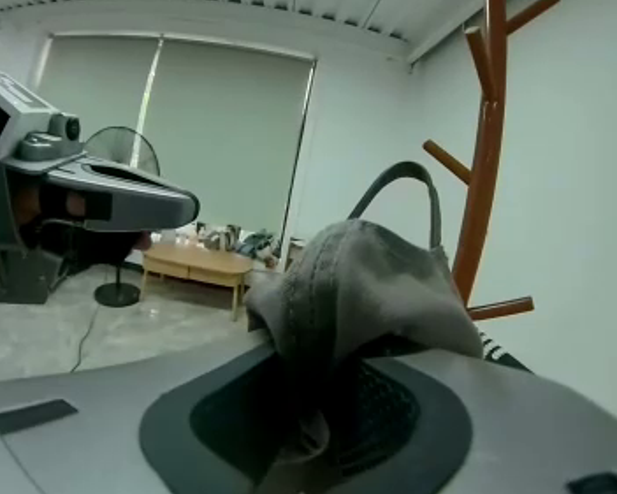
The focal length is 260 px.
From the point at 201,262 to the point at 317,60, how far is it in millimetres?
2319

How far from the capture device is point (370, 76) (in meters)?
2.39

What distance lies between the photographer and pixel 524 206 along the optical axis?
1.11m

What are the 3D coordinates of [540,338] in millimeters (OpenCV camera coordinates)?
(1011, 457, 954)

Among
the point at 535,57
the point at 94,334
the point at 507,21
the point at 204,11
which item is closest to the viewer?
the point at 507,21

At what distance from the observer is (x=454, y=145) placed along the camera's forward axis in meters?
1.72

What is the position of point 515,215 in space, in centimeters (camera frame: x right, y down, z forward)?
(108.3, -12.3, 116.7)

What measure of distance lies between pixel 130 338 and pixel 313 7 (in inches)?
125.80

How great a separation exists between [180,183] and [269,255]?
1.24m

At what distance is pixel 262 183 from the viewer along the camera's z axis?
108.30 inches

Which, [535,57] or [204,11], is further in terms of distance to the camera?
[204,11]

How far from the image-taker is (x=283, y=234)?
281.7 cm

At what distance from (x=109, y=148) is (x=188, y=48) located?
1.49 metres

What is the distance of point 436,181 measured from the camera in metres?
1.95

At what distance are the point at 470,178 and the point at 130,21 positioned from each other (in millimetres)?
3649

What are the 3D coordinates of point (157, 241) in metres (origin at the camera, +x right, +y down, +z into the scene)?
(-1.542, -0.010, 2.559)

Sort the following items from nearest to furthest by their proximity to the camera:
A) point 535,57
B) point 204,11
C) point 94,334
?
point 535,57, point 94,334, point 204,11

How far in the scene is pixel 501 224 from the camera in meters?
1.27

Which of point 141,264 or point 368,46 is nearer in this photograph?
point 368,46

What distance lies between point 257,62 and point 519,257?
9.475 ft

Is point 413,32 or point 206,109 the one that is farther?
point 206,109

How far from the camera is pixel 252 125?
2.57m

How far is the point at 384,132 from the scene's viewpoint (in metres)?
2.55
